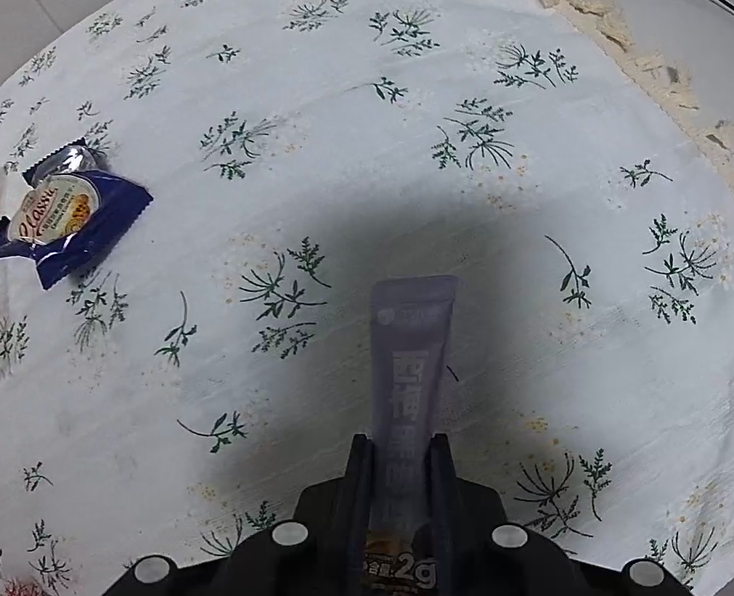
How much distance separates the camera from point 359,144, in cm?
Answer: 19.0 centimetres.
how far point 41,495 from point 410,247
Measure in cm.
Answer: 21.0 centimetres.
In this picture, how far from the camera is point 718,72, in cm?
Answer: 18.6 centimetres.
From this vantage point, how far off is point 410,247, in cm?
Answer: 17.0 centimetres.
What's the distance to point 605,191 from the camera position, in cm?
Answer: 16.6 centimetres.
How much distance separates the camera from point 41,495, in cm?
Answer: 15.9 centimetres.
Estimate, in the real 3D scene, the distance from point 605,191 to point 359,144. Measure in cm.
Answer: 10.8 centimetres.
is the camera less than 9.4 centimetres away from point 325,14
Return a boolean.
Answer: False
